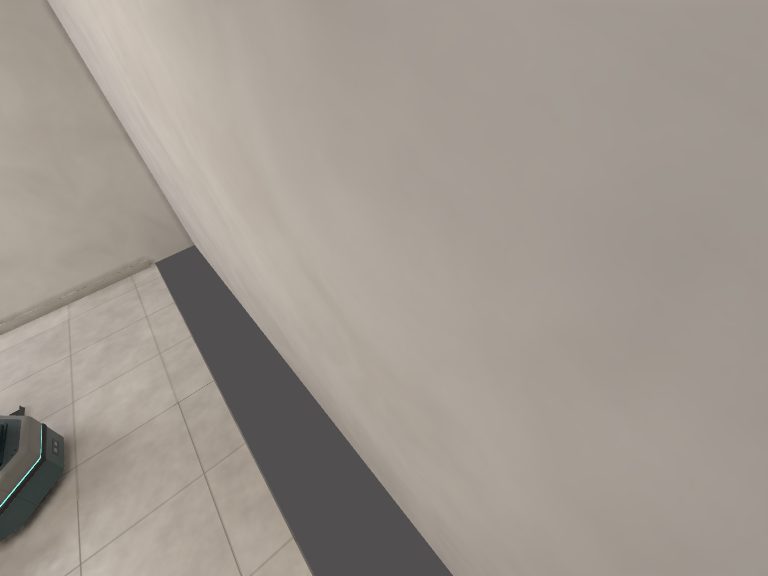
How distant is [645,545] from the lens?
0.893 feet

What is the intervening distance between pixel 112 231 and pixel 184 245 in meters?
0.54

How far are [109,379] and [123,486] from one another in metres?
0.80

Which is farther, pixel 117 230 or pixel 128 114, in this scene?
pixel 117 230

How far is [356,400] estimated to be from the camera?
2.982 ft

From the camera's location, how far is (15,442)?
1.54 meters

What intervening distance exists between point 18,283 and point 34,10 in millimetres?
1860

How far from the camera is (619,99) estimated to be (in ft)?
0.46

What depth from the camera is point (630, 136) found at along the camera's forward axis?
0.468 feet

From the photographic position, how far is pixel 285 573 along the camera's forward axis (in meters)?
1.23

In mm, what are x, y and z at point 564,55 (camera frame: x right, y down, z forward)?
(76, -98, 146)

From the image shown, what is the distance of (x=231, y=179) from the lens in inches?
29.04

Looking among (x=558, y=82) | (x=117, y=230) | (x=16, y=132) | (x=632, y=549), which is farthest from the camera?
(x=117, y=230)

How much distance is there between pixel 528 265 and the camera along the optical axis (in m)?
0.22

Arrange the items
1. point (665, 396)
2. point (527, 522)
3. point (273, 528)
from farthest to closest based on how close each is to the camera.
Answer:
point (273, 528)
point (527, 522)
point (665, 396)

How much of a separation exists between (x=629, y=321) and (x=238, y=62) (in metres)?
0.47

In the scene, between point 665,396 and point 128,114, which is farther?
point 128,114

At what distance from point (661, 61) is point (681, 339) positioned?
0.12m

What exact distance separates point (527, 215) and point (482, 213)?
3.3 cm

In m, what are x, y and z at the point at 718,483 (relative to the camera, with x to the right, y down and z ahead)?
(0.187, 0.109, 0.193)

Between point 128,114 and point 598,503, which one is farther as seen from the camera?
point 128,114

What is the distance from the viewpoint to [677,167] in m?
0.14

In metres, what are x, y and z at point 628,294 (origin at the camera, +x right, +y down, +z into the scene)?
(0.126, 0.003, 0.178)
